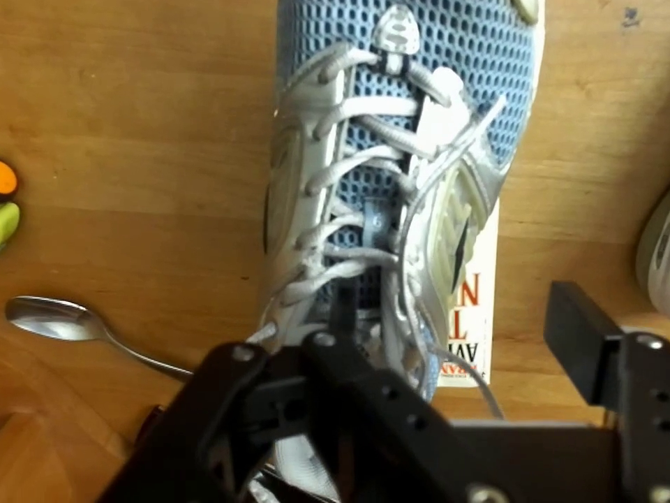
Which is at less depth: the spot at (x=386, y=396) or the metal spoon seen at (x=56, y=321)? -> The spot at (x=386, y=396).
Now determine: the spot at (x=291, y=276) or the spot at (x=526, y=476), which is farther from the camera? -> The spot at (x=291, y=276).
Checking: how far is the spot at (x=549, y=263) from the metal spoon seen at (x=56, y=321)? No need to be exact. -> About 34 cm.
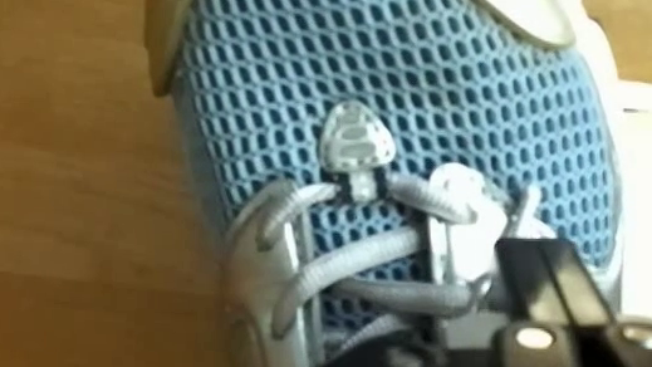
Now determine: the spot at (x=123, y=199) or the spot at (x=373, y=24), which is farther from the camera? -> The spot at (x=123, y=199).
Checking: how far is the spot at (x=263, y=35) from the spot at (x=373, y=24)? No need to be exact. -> About 2 cm.
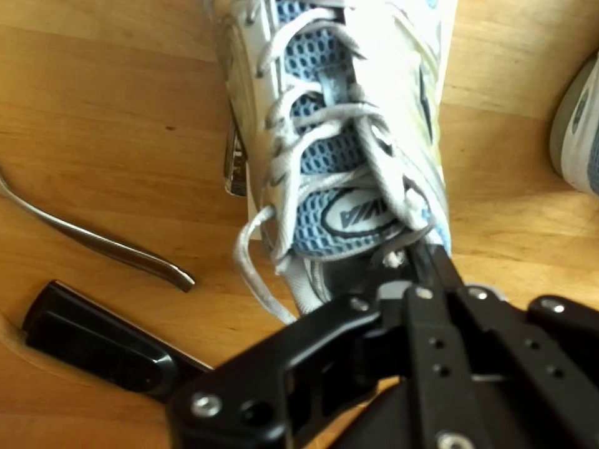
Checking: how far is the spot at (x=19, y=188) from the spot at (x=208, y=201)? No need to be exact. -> About 13 cm.
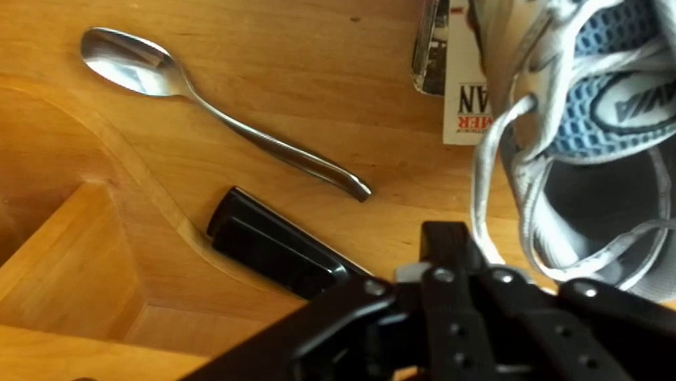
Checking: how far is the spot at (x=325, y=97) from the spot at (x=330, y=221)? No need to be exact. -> About 10 cm.
